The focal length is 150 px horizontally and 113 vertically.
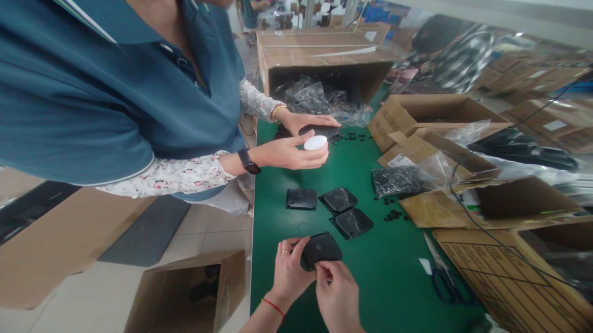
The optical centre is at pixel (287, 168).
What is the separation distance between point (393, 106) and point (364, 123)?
0.196 meters

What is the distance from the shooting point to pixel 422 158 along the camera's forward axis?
0.438 meters

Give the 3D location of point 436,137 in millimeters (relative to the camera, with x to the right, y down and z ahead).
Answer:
(460, -128, 454)

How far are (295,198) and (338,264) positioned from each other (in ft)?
0.719

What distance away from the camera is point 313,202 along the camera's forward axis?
0.449 meters

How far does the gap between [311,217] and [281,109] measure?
425mm

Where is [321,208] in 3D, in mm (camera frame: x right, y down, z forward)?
(108, 167, 461)

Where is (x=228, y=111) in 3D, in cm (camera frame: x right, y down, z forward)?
(-12.7, -16.4, 31.7)

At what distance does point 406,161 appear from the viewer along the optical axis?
47.7cm

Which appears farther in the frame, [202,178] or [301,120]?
[301,120]

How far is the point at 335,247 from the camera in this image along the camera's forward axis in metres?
0.367

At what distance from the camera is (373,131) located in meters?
0.670

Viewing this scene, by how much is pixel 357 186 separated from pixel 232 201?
0.551 m

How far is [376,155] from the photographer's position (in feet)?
2.008

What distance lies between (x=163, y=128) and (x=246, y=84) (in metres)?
0.320

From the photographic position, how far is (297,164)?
0.241 meters

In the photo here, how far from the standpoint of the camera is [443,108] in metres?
0.608

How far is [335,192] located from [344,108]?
62.5cm

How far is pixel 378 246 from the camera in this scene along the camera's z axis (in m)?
0.409
